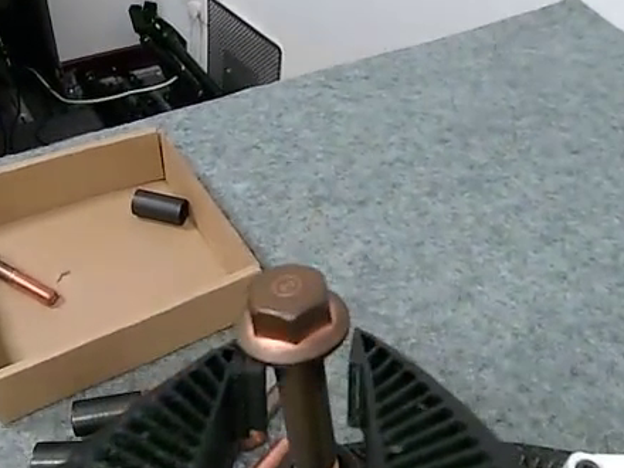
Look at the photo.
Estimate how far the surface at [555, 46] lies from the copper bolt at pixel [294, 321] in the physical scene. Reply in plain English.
Going straight from the copper bolt at pixel [294, 321] to the surface at [555, 46] covers 616 mm.
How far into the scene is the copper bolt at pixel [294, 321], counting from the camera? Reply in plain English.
The camera sees the copper bolt at pixel [294, 321] at a depth of 113 mm.
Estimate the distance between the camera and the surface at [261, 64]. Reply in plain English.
In this image, the depth of the surface at [261, 64] is roughly 1463 mm.
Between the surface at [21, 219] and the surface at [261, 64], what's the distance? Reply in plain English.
The 3D distance between the surface at [21, 219] and the surface at [261, 64] comes to 1081 mm.
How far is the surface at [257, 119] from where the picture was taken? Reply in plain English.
The camera sees the surface at [257, 119] at a depth of 560 mm.
